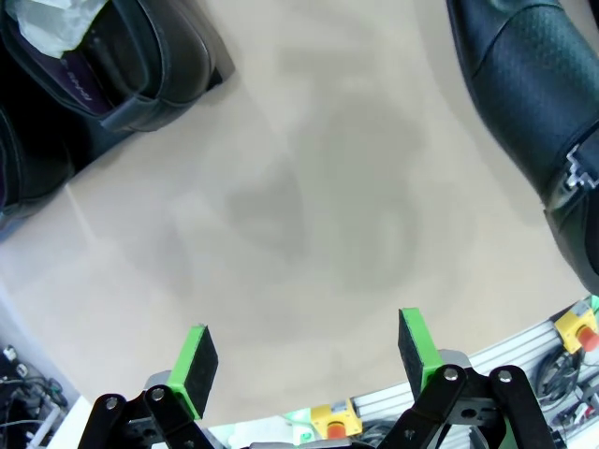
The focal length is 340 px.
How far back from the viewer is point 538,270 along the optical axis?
0.323 m

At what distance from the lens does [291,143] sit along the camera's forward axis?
11.38 inches

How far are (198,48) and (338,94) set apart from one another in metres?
0.140

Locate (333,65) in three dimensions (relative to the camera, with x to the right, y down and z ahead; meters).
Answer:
(0.028, -0.139, 0.264)

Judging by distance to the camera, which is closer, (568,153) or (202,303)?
(568,153)

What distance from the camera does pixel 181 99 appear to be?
160 mm

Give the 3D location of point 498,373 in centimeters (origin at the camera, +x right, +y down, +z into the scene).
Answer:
(6.1, 4.4, 8.5)

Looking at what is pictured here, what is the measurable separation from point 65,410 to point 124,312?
2.485 m

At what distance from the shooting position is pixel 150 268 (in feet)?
1.111

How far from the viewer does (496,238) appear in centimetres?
31.2

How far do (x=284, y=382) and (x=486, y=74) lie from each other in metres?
0.378

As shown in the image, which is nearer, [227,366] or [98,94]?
[98,94]

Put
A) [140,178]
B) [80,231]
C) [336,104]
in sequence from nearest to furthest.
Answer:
[336,104], [140,178], [80,231]

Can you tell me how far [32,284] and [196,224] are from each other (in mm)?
285

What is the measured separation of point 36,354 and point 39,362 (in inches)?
3.32

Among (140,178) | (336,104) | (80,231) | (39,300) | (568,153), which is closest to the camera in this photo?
(568,153)

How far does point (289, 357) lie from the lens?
37.1 cm

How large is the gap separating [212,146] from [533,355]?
2.250ft

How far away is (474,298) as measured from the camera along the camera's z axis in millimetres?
337

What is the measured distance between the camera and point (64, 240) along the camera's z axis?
13.11 inches

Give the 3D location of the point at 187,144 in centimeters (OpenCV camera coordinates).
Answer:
(-10.3, -7.8, 29.2)

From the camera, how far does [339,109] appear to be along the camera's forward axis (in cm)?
27.7
